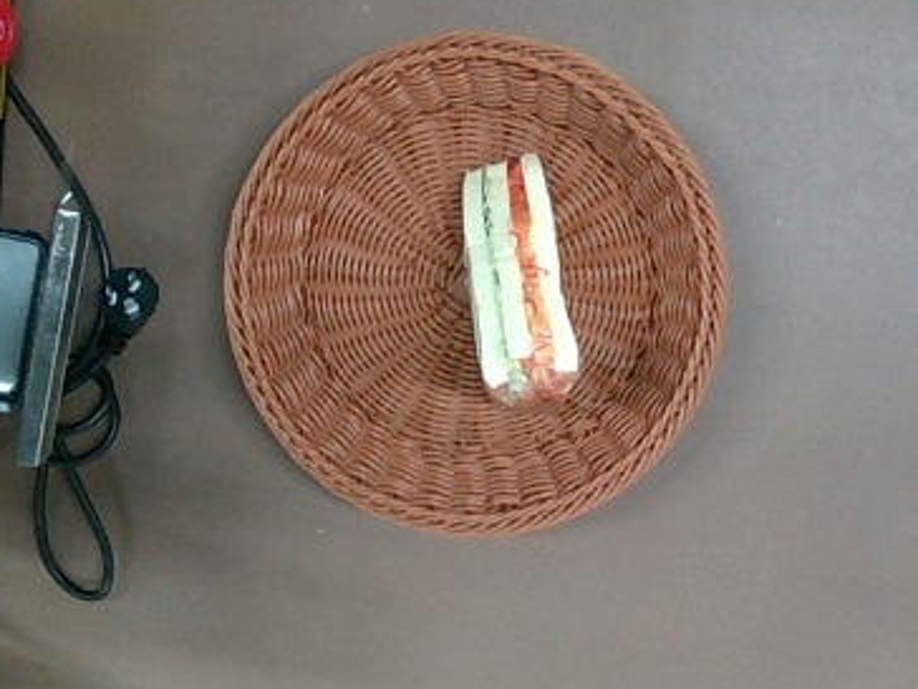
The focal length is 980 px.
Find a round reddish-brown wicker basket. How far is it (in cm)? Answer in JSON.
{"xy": [344, 299], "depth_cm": 60.9}
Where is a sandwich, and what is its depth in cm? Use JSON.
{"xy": [518, 278], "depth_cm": 52.0}
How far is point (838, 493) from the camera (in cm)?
63.6
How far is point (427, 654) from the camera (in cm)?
66.5
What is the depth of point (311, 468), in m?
0.589
